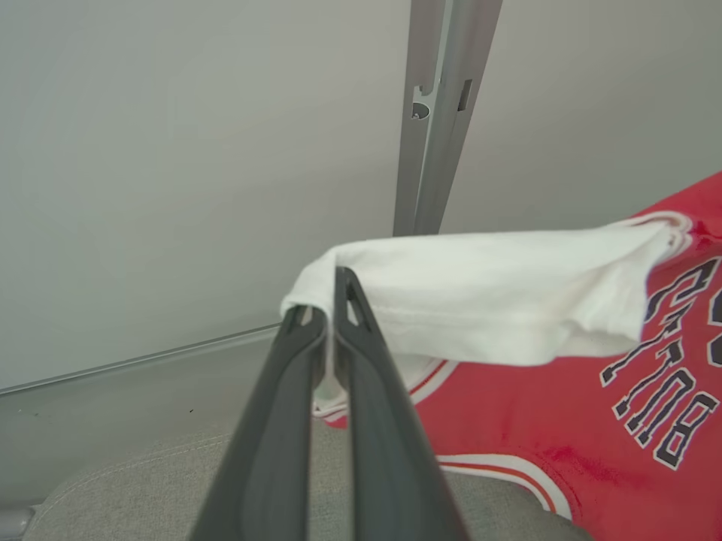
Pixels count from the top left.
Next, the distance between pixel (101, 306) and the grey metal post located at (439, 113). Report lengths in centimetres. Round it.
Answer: About 51 centimetres.
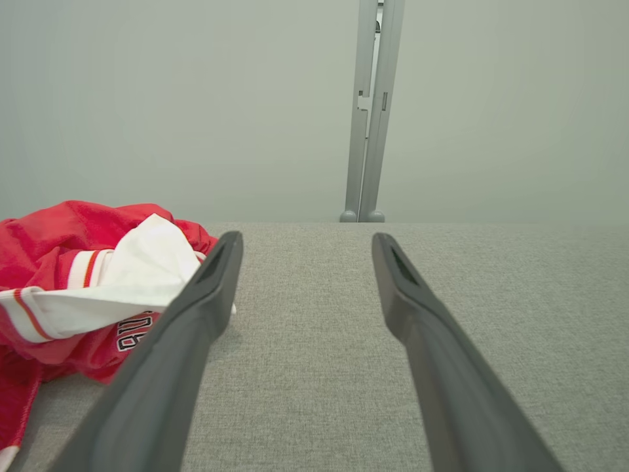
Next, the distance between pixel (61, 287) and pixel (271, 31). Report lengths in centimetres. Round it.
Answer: About 55 centimetres.
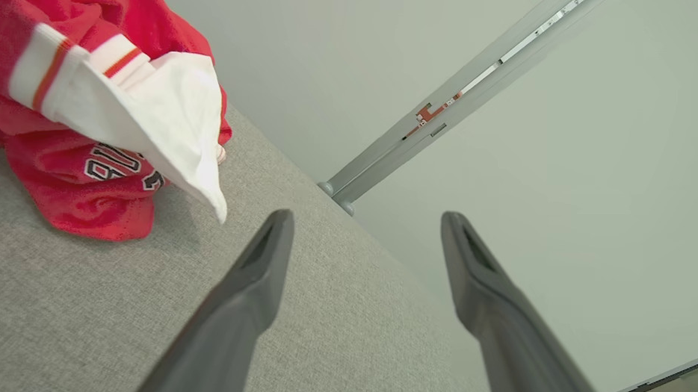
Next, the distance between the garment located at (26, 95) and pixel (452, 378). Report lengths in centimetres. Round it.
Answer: About 42 centimetres.
